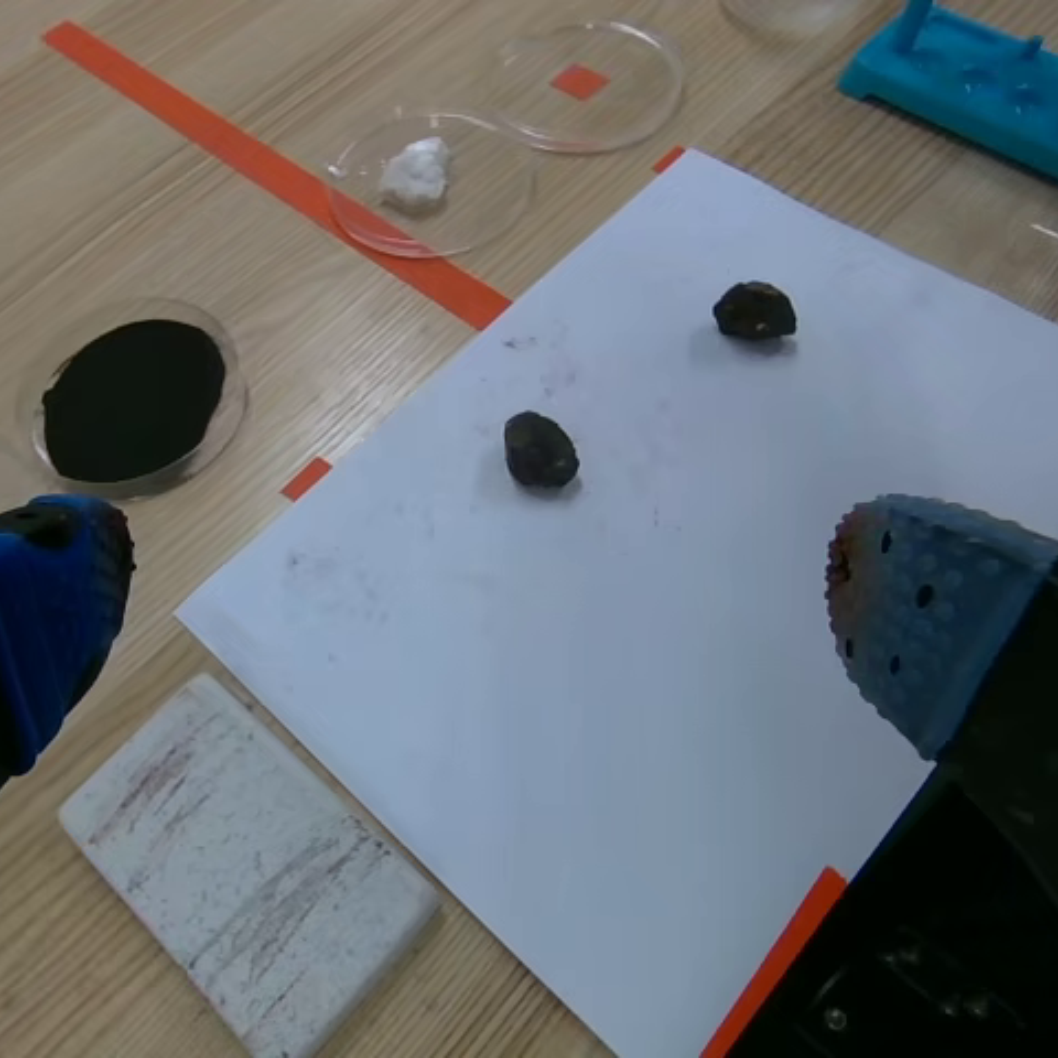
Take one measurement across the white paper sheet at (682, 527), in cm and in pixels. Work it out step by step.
Real size ≈ 21.5 cm
Edge pixels: (484, 333), (924, 765)
Size in the image = √((924 - 484)² + (765 - 333)²) = 617 px
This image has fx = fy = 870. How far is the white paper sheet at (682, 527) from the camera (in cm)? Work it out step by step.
Distance from the camera = focal length · real size / size in the image = 870 · 21.5 / 617 = 30.3 cm
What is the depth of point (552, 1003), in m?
0.236
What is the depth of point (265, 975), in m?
0.237
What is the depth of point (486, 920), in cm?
24.7
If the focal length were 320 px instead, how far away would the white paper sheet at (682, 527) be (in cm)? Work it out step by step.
Distance from the camera = focal length · real size / size in the image = 320 · 21.5 / 617 = 11.2 cm
